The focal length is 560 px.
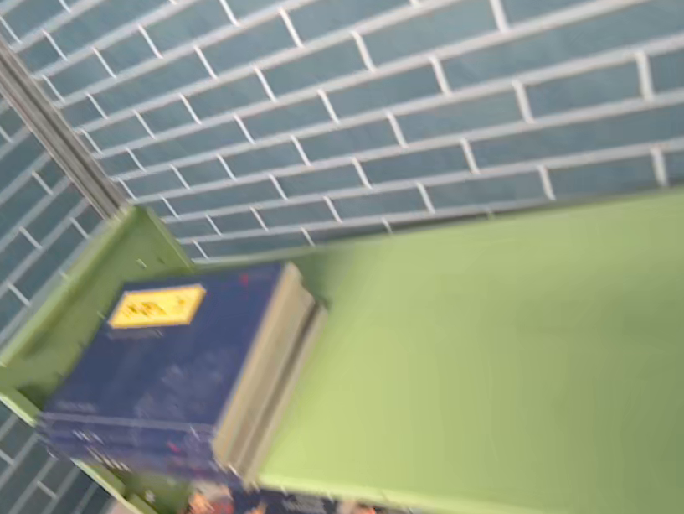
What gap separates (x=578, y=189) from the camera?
1.777 ft

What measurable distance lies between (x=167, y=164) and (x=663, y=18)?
0.582 metres

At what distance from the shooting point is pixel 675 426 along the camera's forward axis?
0.820ft

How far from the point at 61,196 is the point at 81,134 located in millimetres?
90

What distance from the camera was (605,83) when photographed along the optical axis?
0.468 meters

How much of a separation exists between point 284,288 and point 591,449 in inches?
7.95

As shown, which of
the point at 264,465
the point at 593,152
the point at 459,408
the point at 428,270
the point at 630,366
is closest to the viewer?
the point at 630,366

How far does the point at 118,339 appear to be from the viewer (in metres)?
0.430

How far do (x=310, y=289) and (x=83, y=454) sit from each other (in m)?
0.197

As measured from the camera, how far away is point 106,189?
84.0cm

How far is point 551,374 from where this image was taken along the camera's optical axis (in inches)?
11.57

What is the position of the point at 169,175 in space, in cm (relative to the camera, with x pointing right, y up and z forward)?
(-24.0, 10.4, 77.6)

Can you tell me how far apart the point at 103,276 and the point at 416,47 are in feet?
1.096

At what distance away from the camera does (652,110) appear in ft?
1.530

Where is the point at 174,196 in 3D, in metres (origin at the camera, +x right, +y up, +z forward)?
(-0.242, 0.079, 0.804)

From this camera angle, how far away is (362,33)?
0.522 metres

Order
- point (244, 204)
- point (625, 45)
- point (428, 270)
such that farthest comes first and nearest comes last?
point (244, 204), point (625, 45), point (428, 270)

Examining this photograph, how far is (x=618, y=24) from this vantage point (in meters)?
0.434

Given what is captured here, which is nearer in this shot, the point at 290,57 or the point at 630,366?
the point at 630,366

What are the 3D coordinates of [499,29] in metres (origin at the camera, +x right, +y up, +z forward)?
(0.128, 0.173, 0.471)

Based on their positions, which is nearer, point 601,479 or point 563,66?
point 601,479

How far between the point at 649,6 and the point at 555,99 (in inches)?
3.66

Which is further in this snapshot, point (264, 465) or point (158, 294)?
point (158, 294)
